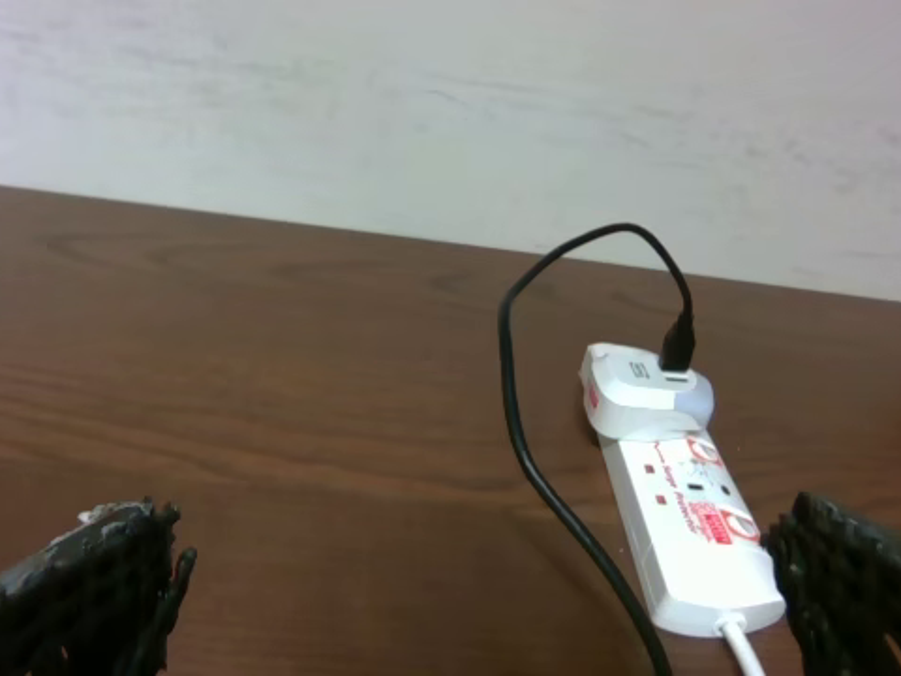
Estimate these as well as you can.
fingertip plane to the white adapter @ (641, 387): 22 cm
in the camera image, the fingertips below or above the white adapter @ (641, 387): Below
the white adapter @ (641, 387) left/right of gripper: Right
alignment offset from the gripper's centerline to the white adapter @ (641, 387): Right by 10 cm and down by 10 cm
